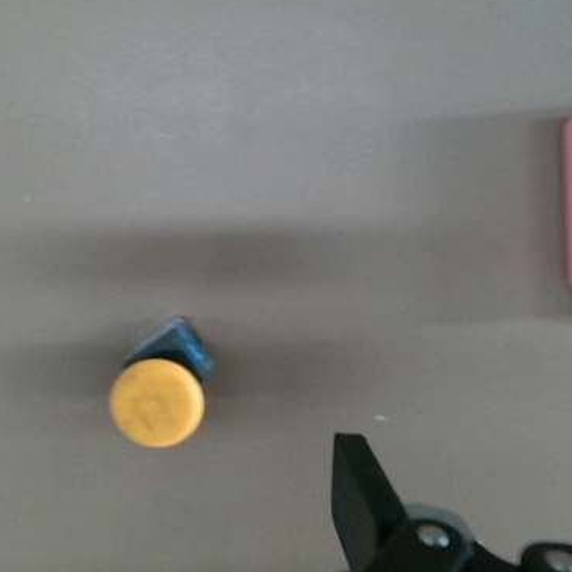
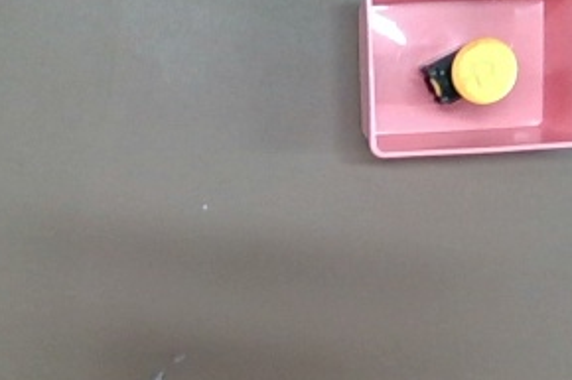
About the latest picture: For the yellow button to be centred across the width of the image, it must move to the left.
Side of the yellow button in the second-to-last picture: left.
